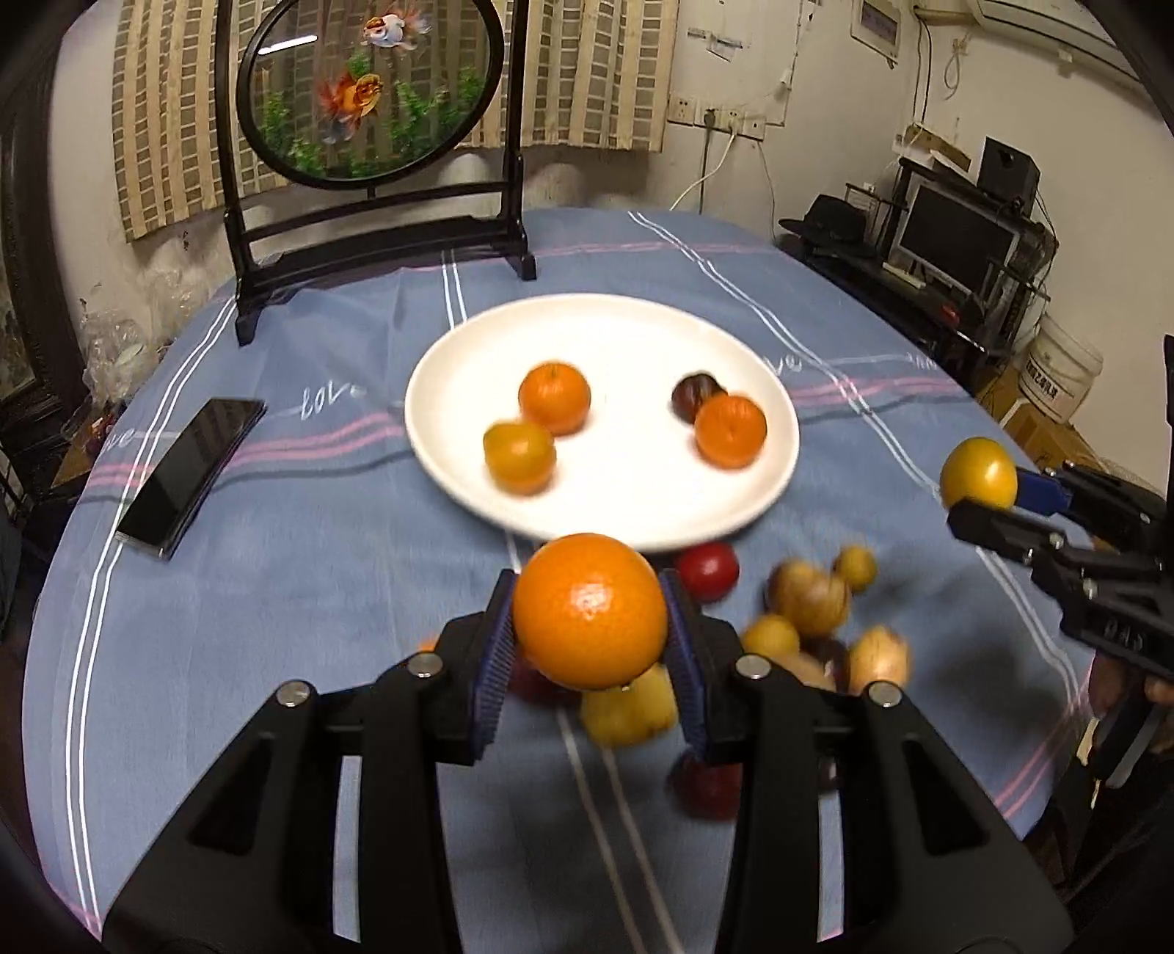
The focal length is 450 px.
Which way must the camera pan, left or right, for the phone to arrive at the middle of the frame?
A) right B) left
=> B) left
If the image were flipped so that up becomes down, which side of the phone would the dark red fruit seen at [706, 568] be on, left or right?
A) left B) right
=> B) right
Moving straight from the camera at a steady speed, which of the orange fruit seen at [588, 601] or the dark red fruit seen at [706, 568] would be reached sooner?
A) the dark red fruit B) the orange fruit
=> B) the orange fruit
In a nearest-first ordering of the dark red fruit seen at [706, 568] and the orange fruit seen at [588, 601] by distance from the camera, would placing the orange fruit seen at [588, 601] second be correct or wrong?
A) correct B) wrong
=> B) wrong
